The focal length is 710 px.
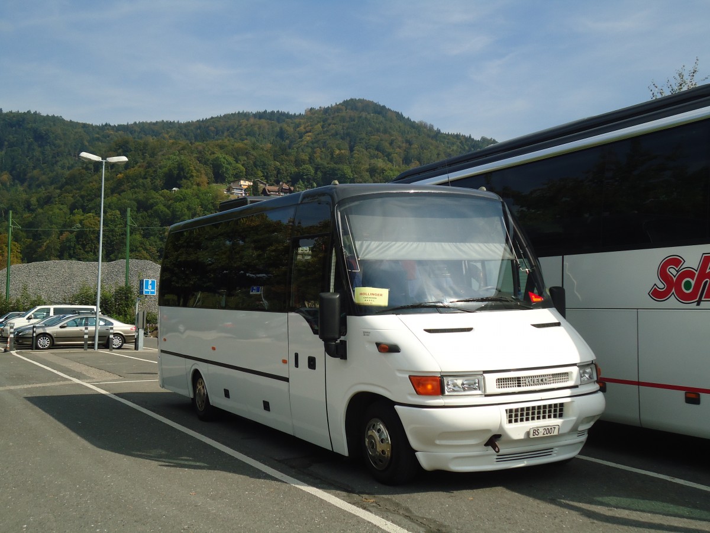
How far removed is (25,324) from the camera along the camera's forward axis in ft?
116

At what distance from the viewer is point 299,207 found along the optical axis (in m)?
7.79

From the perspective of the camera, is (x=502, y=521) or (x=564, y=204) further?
(x=564, y=204)

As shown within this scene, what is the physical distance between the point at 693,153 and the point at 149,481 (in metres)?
6.08

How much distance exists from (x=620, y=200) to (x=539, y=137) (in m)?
1.76

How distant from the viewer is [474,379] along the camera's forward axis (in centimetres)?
569

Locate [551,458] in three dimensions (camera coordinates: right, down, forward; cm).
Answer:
(167, 163, 604)

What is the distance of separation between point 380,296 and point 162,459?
3.13 metres

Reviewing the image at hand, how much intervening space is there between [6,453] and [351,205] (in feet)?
15.8

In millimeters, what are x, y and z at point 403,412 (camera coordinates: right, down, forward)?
(395, 1181, 5758)

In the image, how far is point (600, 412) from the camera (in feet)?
20.3

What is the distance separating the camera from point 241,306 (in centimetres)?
884

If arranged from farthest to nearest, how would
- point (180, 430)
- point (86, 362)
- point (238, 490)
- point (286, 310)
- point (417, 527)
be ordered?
point (86, 362)
point (180, 430)
point (286, 310)
point (238, 490)
point (417, 527)

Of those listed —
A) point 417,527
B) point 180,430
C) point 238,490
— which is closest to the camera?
point 417,527

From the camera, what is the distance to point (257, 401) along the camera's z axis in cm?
837

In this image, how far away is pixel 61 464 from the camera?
290 inches

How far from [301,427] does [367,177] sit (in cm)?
5226

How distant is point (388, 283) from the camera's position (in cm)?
636

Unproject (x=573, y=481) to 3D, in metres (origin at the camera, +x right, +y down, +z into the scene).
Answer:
(1.96, 1.92, 6.37)

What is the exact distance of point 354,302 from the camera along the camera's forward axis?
6363 mm

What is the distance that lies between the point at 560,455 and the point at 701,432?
5.10 feet

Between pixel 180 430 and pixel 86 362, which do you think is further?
pixel 86 362

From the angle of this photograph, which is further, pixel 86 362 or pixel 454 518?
pixel 86 362
